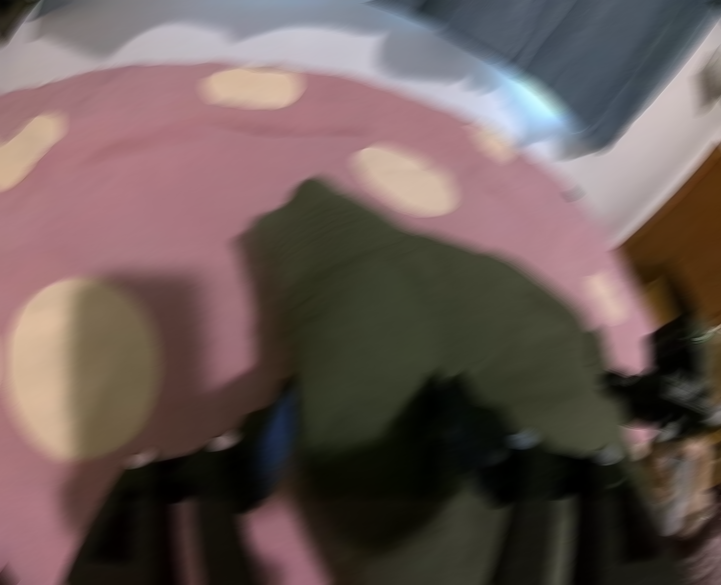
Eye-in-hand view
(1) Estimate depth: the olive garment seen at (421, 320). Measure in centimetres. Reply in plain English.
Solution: From the lens, the olive garment seen at (421, 320) is about 13.0 centimeters away.
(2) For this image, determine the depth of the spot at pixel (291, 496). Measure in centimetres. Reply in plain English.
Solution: The distance between the lens and the spot at pixel (291, 496) is 10.6 centimeters.
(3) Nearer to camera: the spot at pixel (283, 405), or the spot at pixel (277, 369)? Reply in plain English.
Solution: Out of the spot at pixel (283, 405) and the spot at pixel (277, 369), closest to the camera is the spot at pixel (283, 405).
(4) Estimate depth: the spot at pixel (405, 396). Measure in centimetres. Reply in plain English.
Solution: Looking through the camera, the spot at pixel (405, 396) is about 11.1 centimeters away.
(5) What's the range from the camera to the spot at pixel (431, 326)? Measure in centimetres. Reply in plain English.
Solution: From where the picture was taken, the spot at pixel (431, 326) is about 13.4 centimeters away.
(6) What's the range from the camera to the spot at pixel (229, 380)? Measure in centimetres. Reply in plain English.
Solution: From the lens, the spot at pixel (229, 380) is about 12.4 centimeters away.
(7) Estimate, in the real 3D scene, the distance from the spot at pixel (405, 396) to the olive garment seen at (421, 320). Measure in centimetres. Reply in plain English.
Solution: The vector from the spot at pixel (405, 396) to the olive garment seen at (421, 320) has a length of 3.5 centimeters.
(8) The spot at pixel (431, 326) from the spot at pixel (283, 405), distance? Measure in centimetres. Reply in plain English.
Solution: Taking depth into account, the spot at pixel (431, 326) and the spot at pixel (283, 405) are 7.4 centimeters apart.
